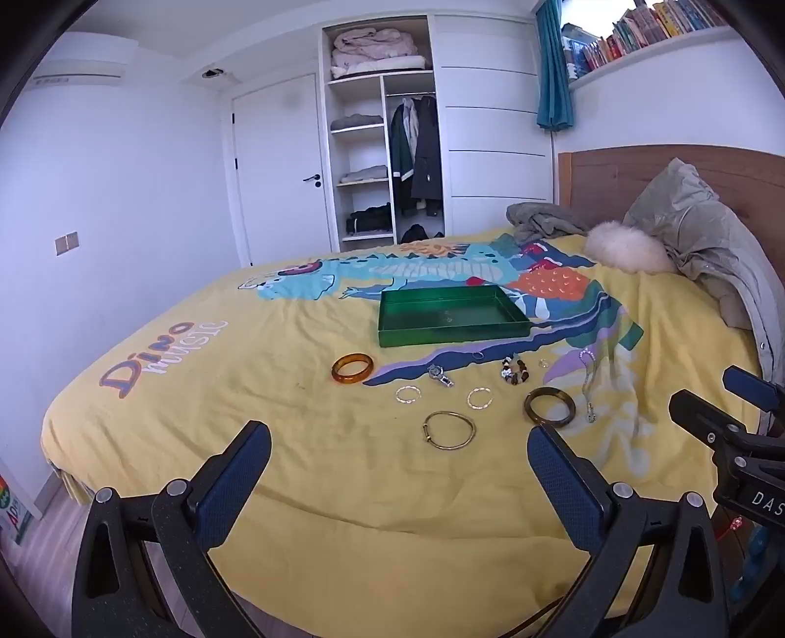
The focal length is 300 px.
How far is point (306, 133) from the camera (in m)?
2.009
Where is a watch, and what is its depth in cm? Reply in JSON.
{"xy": [438, 376], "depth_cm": 48.2}
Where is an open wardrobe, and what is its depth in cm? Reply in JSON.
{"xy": [383, 132], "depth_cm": 176.8}
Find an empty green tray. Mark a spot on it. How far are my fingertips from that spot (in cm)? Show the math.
Where the fingertips would meet: at (398, 413), depth ≈ 13.1 cm
Empty green tray: at (449, 313), depth ≈ 69.1 cm
Forward = object depth - fingertip depth = 69.1 - 13.1 = 56.0 cm
Right of the fingertips ≈ 11.5 cm
Down from the fingertips ≈ -8.2 cm
Distance = sqrt(forward^2 + right^2 + down^2) = sqrt(56.0^2 + 11.5^2 + (-8.2)^2) = 57.8 cm
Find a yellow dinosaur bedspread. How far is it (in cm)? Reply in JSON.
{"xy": [303, 471], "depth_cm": 33.6}
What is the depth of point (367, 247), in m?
2.093
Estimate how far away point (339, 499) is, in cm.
30.4
